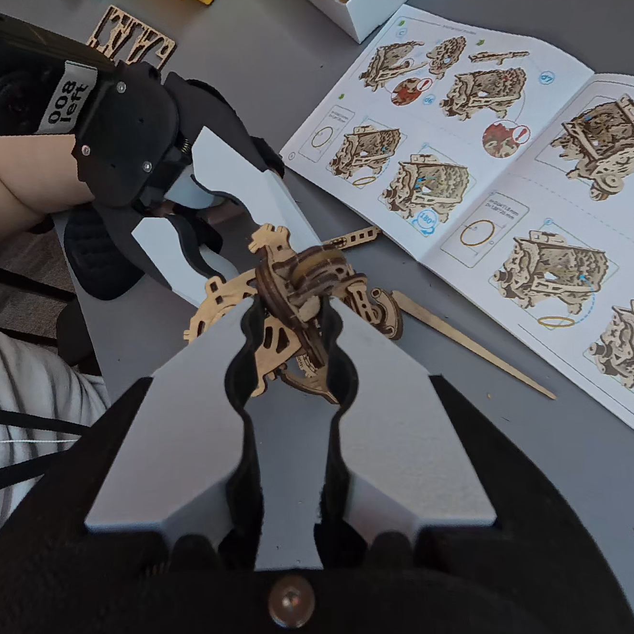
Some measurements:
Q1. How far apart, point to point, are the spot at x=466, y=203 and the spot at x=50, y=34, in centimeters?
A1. ~23.2 cm

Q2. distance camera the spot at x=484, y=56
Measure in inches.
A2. ~10.1 in

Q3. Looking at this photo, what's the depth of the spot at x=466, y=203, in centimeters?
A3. ~24.5 cm

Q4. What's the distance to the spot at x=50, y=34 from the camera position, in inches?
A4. ~7.0 in

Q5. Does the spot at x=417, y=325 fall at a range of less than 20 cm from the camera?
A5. no

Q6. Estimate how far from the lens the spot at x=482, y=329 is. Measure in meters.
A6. ~0.226 m

